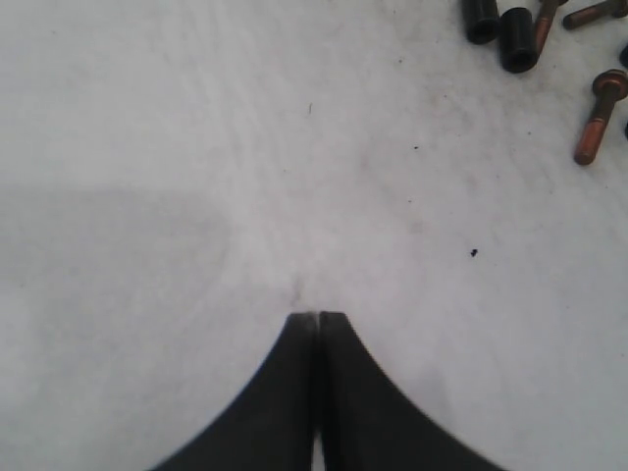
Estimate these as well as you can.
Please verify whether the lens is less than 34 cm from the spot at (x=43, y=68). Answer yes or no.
yes
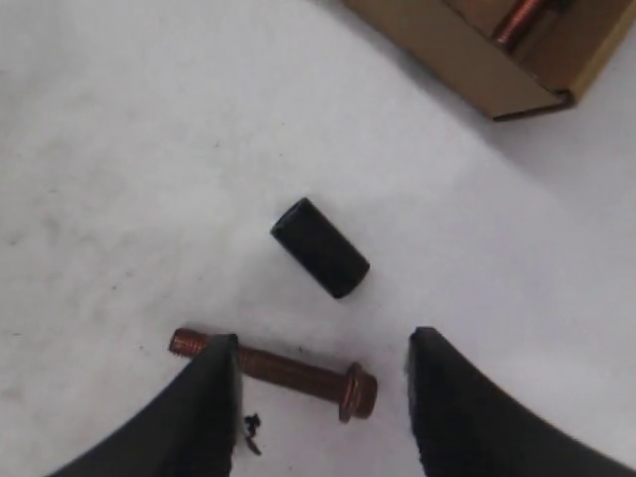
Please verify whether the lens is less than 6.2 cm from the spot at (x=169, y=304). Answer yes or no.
no
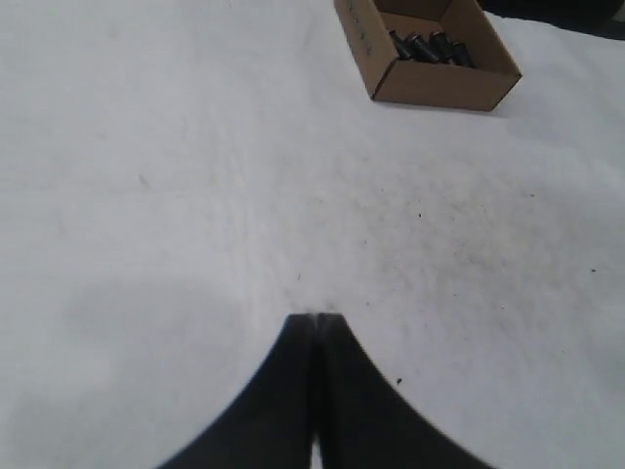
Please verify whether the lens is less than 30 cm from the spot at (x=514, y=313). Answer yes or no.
no
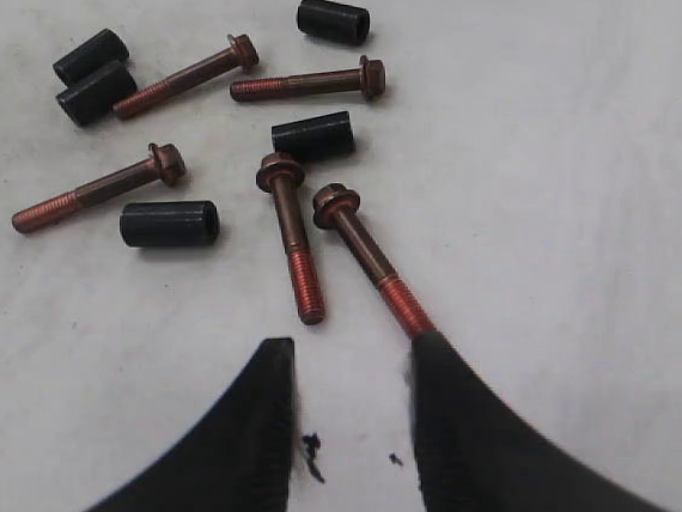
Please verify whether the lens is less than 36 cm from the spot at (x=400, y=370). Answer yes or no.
yes
